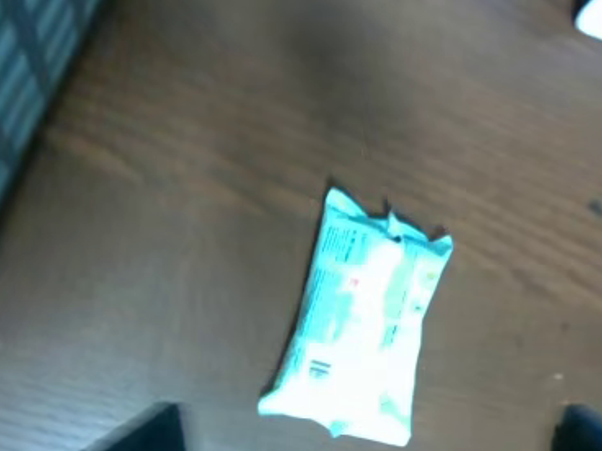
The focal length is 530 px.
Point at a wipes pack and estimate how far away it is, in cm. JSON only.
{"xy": [345, 383], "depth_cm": 29.4}
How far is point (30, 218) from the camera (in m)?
0.280
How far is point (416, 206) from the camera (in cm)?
34.9
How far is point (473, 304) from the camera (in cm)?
35.2
